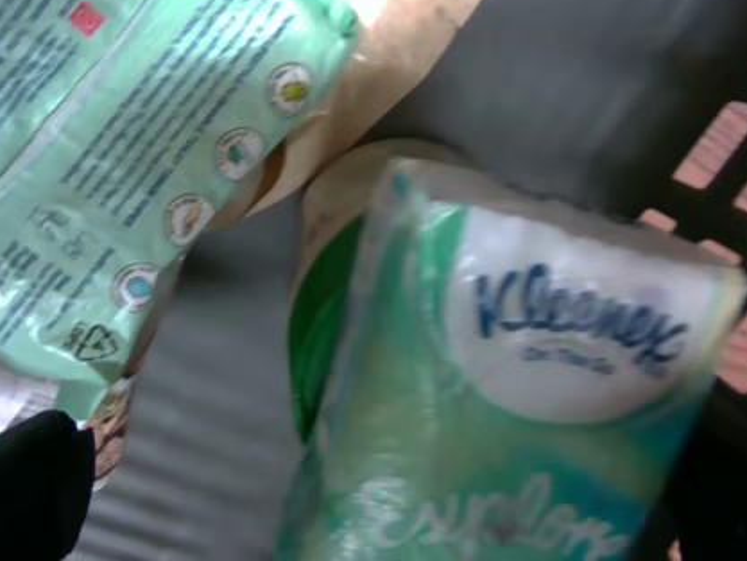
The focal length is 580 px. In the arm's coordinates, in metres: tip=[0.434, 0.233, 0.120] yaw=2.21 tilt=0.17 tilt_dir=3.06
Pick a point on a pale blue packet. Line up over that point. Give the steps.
Pale blue packet: at (133, 47)
Where the gripper would land: (354, 446)
Error right in the picture ≈ -0.044 m
Error up in the picture ≈ 0.061 m
Picture right, in the arm's axes = (cos(yaw), sin(yaw)) = (cos(2.21), sin(2.21)) = (-0.597, 0.803)
Picture up, in the arm's axes = (-sin(yaw), cos(yaw)) = (-0.803, -0.597)
Move = error right · picture right + error up · picture up = -0.044 · (-0.597, 0.803) + 0.061 · (-0.803, -0.597) = (-0.023, -0.072) m
Goal = tip + move = (0.434, 0.233) + (-0.023, -0.072) = (0.411, 0.161) m
Distance to move = √((-0.023)² + (-0.072)²) = 0.076 m
Lined up already (within 0.02 m)? 0.076 ≥ 0.02, so no
